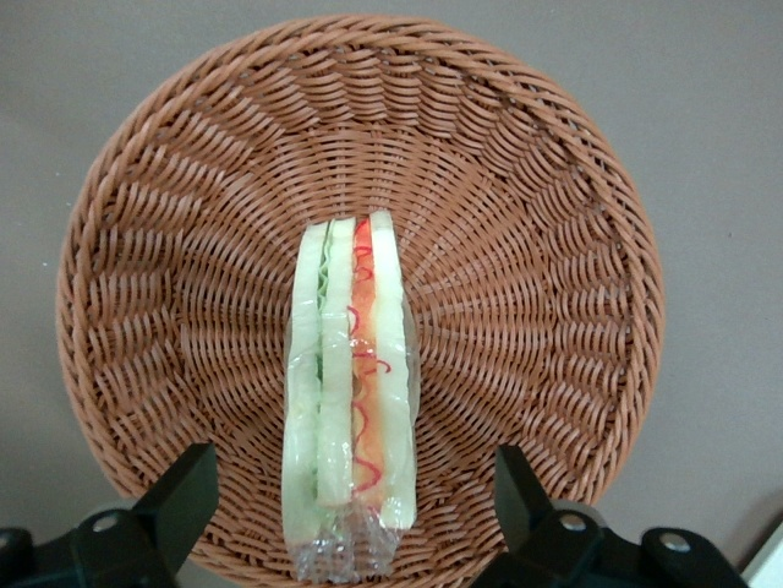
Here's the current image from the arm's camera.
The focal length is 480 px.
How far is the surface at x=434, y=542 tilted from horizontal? Approx. 59°.
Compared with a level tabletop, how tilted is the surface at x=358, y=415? Approx. 41°.
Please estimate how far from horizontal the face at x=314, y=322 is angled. Approx. 43°.
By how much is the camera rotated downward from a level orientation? Approx. 83°.
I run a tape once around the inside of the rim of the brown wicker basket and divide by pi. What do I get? Approx. 26.5 centimetres.
